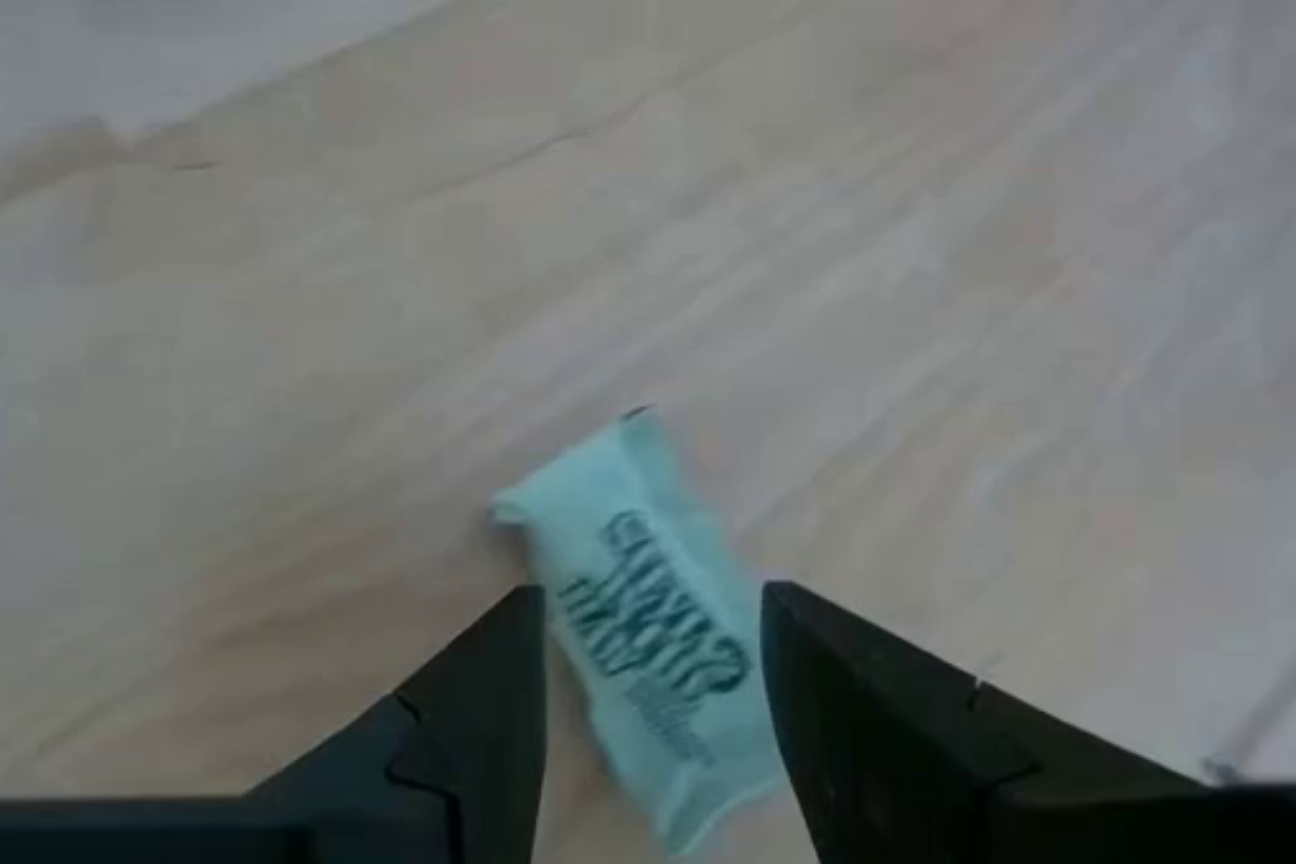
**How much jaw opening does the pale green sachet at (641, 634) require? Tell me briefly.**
Probably around 0.033 m.

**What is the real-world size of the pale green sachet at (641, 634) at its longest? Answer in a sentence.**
It measures roughly 0.058 m.

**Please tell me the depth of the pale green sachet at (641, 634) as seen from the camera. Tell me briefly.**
0.122 m, roughly.

